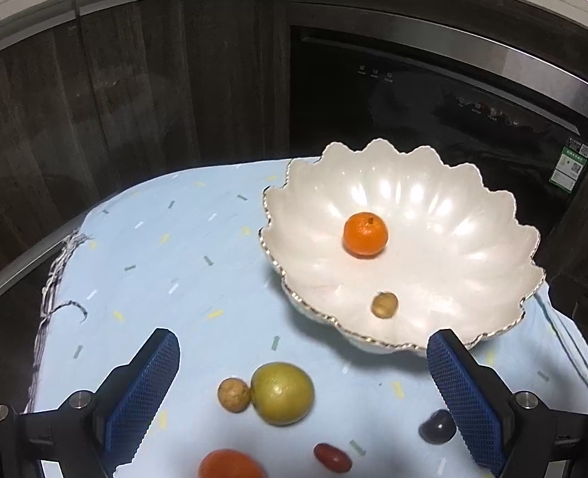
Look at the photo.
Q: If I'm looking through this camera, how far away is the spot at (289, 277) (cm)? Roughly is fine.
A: 26 centimetres.
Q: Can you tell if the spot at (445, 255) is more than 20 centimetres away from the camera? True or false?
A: true
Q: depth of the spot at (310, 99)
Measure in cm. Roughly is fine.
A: Close to 64 centimetres.
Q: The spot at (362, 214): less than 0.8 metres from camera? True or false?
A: true
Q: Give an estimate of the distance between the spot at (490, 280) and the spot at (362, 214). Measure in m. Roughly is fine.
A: Around 0.15 metres, point to point.
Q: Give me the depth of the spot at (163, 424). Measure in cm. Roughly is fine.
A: The depth is 21 centimetres.
